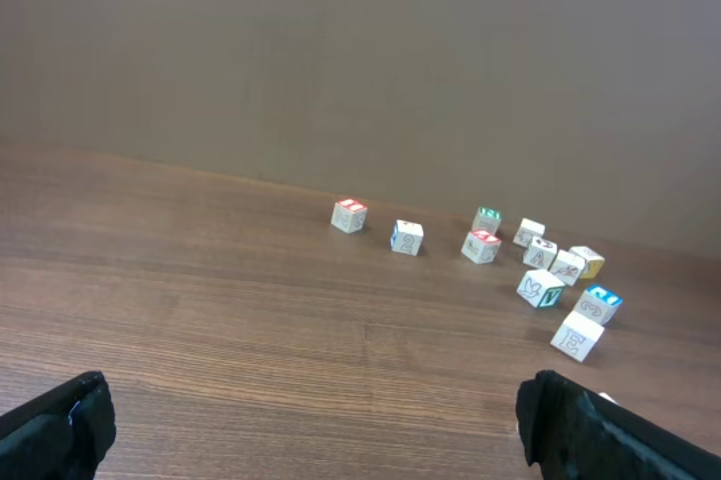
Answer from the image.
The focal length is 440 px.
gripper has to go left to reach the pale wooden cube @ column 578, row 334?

no

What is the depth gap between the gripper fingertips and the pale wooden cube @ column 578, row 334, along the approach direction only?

Approximately 0.245 metres.

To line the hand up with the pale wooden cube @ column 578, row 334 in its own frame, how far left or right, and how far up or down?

0.233 metres right; 0.177 metres down.

